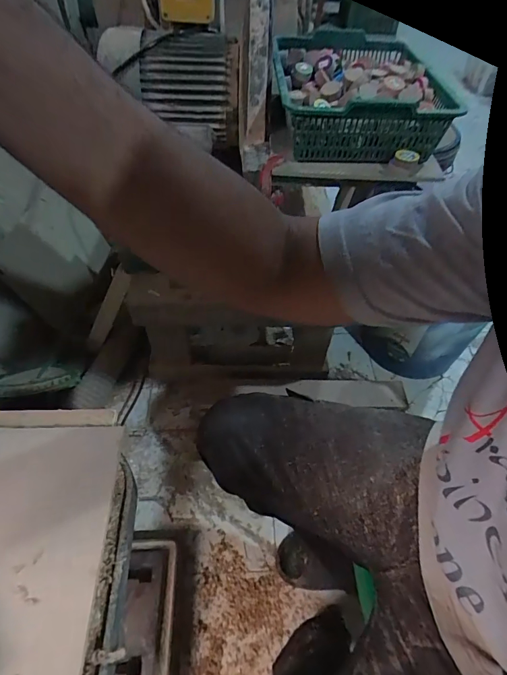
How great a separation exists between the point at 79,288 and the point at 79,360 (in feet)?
0.610

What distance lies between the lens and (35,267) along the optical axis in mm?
920

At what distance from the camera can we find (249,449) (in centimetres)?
53.9

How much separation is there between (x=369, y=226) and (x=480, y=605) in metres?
0.317

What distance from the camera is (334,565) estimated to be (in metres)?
0.697

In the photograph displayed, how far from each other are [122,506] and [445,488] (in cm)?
29.0

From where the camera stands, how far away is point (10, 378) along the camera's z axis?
89.9 centimetres

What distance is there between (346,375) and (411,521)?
2.035 ft

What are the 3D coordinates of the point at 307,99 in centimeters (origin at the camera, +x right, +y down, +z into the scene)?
(7.8, -34.2, 55.5)

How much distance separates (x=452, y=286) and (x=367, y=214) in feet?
0.253

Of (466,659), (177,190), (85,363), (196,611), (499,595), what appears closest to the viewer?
(177,190)

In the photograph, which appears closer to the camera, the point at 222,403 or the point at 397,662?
the point at 397,662

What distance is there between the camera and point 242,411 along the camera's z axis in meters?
0.577

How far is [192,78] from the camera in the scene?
0.609 metres

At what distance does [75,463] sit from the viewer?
0.353 metres

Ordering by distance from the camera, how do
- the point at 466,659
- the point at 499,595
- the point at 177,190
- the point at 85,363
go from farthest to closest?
the point at 85,363 → the point at 466,659 → the point at 499,595 → the point at 177,190

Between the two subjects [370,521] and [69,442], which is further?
[370,521]

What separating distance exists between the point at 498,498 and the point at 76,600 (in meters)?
0.336

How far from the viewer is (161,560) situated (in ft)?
2.415

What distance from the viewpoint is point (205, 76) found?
0.611 meters

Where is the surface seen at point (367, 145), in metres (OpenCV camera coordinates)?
(0.153, -0.256, 0.516)

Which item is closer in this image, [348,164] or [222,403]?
[348,164]

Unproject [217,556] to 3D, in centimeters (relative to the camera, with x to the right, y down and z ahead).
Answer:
(-7.3, 44.2, 77.8)
